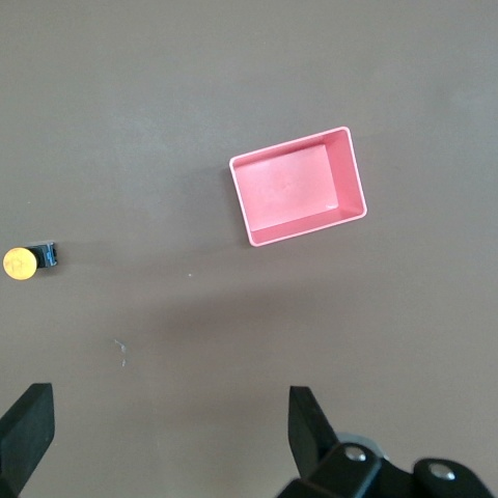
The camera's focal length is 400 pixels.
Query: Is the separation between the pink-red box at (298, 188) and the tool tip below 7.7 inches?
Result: no
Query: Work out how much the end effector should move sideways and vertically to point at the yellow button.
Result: left by 8 inches; up by 0 inches
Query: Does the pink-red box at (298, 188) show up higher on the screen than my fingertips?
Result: yes
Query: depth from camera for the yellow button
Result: around 18 inches
